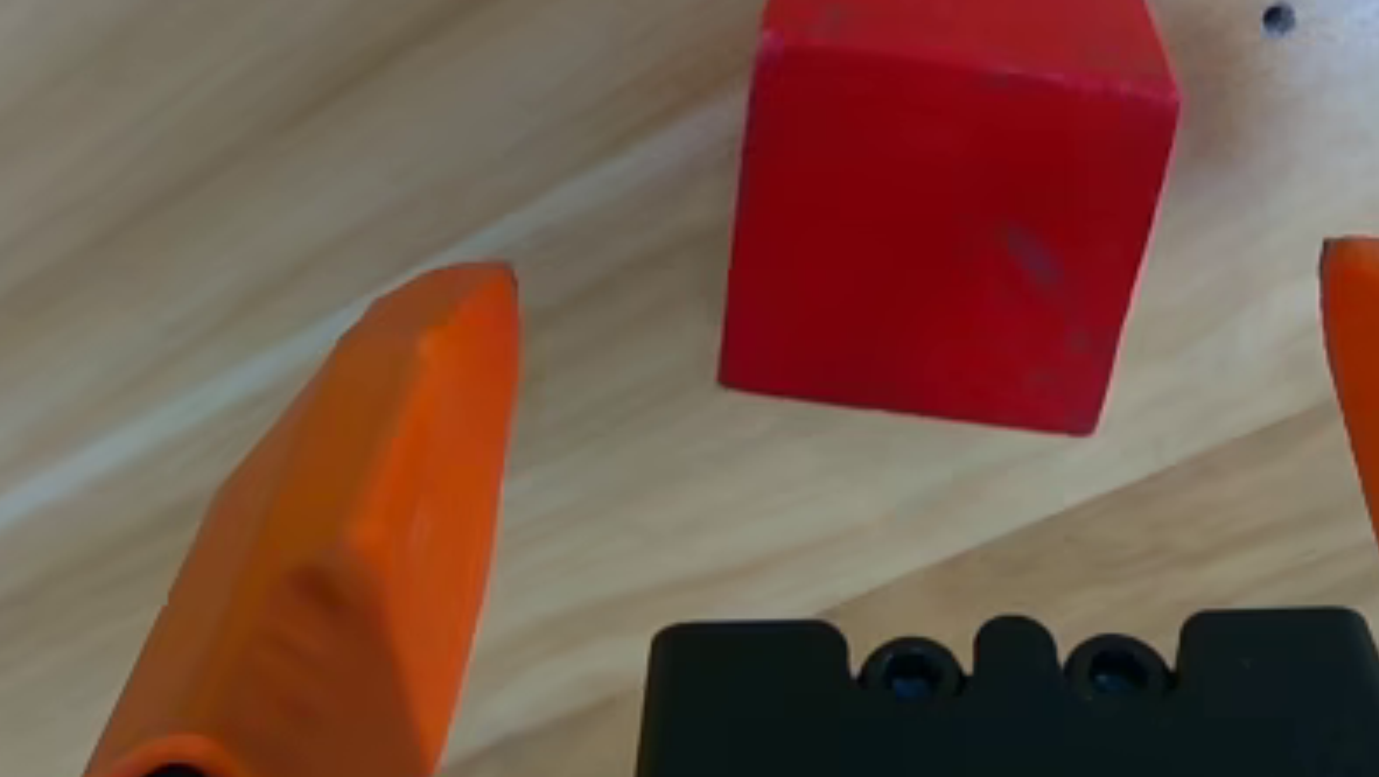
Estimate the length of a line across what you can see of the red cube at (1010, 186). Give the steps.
Actual size ≈ 3.9 cm
Endpoints: (745, 152), (1158, 206)
Size in pixels = √((1158 − 745)² + (206 − 152)²) = 417 px
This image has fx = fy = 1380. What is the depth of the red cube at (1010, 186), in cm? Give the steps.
Distance = focal length × actual size ÷ size in pixels = 1380 × 3.9 ÷ 417 = 12.9 cm
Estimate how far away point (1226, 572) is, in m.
0.203
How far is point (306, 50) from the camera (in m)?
0.172
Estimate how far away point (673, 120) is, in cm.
17.4
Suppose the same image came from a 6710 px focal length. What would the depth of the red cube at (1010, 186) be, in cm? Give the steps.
Distance = focal length × actual size ÷ size in pixels = 6710 × 3.9 ÷ 417 = 62.8 cm
